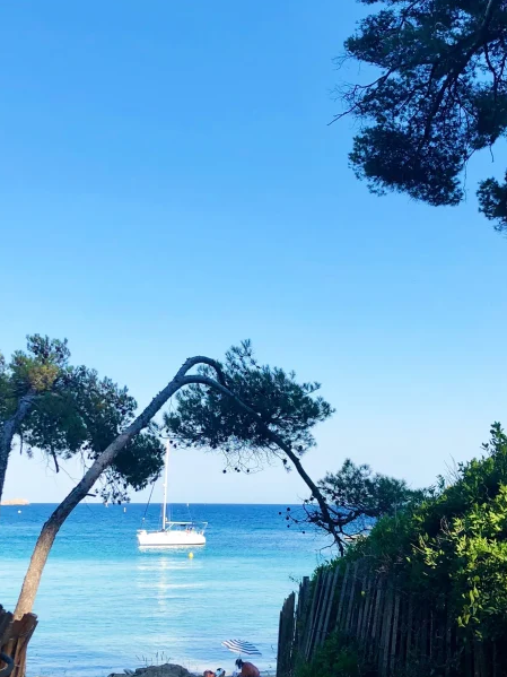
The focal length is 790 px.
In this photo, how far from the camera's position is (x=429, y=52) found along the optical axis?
998 centimetres

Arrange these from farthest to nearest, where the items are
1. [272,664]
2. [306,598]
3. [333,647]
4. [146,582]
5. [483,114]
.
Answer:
[146,582]
[272,664]
[483,114]
[306,598]
[333,647]

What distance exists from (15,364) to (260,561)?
144ft

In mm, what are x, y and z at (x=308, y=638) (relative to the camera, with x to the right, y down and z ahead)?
(514, 2793, 7167)

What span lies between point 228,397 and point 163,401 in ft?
4.05

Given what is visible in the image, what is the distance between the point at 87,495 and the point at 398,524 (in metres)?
6.92

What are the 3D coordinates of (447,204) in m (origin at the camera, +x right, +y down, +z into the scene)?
(2.71, -1.86, 11.17)

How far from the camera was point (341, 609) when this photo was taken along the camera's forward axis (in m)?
6.41

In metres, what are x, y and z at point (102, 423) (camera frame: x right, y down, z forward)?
(-2.43, 1.37, 12.56)

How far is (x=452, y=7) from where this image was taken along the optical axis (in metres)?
11.1

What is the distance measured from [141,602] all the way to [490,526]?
29.5 m

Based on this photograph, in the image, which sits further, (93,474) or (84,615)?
(84,615)

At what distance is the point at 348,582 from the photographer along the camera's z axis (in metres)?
6.42

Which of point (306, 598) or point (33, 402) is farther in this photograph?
point (33, 402)

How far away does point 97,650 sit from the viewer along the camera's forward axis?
2084 cm

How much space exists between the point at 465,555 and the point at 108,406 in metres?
8.87

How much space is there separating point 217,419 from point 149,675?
412cm

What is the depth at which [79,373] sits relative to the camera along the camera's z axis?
12.8 m

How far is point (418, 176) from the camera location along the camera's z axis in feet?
36.0

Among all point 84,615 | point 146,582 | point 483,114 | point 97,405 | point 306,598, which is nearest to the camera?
point 306,598

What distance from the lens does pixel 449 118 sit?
11.1 metres

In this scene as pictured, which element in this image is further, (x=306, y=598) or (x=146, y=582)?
(x=146, y=582)

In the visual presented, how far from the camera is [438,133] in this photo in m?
11.1
